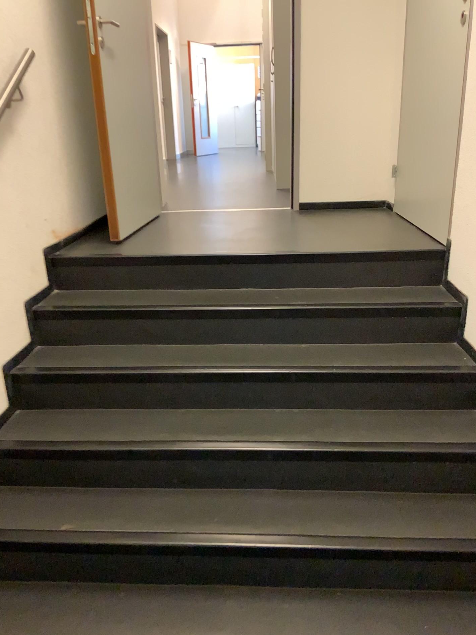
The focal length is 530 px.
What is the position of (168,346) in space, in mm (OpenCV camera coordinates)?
(-292, 123, 2250)

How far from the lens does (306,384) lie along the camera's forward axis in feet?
6.81

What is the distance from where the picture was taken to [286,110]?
4.44m

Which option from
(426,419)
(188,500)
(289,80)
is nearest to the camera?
(188,500)

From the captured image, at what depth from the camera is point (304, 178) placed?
11.4 feet

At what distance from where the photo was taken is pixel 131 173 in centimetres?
292

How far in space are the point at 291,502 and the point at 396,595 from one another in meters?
0.42

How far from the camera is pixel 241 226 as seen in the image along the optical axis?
3096 millimetres

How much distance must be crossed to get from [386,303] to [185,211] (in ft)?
5.59

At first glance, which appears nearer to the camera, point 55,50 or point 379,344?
point 379,344

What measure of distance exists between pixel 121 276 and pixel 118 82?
1.08m

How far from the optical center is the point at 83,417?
6.88 ft

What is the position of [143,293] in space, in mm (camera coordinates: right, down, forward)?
(-422, -105, 2385)

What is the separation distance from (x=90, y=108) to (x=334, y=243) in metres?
1.63

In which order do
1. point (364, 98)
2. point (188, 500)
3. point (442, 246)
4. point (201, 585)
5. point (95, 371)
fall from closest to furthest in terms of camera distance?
point (201, 585), point (188, 500), point (95, 371), point (442, 246), point (364, 98)

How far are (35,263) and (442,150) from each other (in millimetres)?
1884

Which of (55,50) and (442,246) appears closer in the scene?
(442,246)

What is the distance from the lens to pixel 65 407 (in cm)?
214

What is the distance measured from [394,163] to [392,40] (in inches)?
28.4

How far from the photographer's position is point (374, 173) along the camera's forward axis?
11.4 ft

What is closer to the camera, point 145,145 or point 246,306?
point 246,306

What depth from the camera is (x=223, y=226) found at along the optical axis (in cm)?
311

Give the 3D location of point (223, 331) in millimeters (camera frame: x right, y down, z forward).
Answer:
(-62, 61, 2313)
